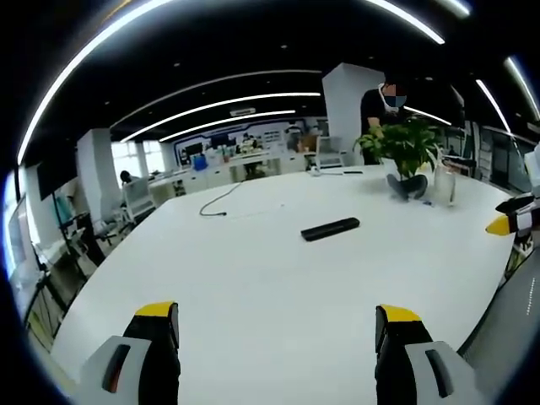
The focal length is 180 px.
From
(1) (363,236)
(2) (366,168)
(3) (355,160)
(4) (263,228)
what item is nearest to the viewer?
(1) (363,236)

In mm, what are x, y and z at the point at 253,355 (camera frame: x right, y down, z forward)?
(-30, 163, 162)

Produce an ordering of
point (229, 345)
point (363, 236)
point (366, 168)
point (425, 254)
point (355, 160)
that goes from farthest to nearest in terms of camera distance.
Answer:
1. point (355, 160)
2. point (366, 168)
3. point (363, 236)
4. point (425, 254)
5. point (229, 345)

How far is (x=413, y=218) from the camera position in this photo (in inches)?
15.69

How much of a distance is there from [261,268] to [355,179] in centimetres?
71.0

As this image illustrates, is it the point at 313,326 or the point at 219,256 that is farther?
the point at 219,256

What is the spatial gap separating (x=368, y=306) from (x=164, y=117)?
5.371 metres

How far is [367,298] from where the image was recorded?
21.9 centimetres

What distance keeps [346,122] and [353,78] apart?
0.894 meters

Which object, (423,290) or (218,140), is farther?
(218,140)

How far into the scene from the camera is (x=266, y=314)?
0.223 metres

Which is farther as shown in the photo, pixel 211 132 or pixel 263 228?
pixel 211 132

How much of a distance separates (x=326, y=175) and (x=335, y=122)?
277.2cm

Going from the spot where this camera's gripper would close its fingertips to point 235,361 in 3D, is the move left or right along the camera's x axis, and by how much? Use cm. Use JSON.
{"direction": "left", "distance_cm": 4.8}

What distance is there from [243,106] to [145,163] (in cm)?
315.6

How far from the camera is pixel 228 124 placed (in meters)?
4.571

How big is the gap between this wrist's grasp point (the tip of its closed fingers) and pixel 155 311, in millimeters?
85

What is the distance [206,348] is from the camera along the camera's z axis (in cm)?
17.0

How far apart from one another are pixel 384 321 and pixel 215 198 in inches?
33.39

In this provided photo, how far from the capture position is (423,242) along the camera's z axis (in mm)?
299

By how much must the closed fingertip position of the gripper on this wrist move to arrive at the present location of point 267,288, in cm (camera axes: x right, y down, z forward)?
(-1.5, 6.6, 14.7)

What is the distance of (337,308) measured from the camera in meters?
0.215

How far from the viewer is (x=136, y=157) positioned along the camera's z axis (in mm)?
3360

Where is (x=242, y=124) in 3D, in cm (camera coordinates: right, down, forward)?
(-105.5, -266.8, 460.8)

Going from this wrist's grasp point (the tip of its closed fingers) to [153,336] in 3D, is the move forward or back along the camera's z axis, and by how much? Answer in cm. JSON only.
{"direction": "back", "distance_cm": 6.8}

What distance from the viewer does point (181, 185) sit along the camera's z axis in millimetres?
2682

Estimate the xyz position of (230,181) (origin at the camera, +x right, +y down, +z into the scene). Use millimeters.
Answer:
(-705, -509, 2516)
